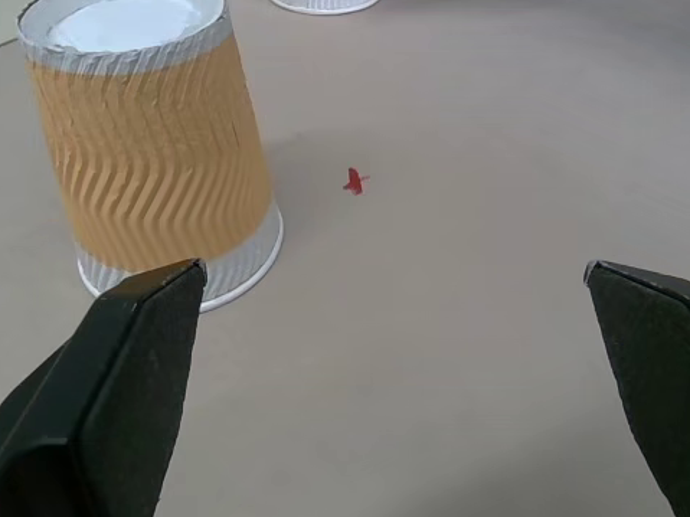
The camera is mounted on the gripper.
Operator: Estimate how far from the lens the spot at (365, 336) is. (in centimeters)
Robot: 17.7 cm
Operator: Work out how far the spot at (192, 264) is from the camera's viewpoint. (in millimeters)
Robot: 97 mm
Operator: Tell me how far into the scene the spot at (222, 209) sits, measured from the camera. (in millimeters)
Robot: 170 mm
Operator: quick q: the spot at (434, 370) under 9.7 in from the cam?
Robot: yep
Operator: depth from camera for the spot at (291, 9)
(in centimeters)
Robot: 32.7 cm
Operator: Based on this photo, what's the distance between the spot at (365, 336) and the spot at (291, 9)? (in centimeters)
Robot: 23.0 cm
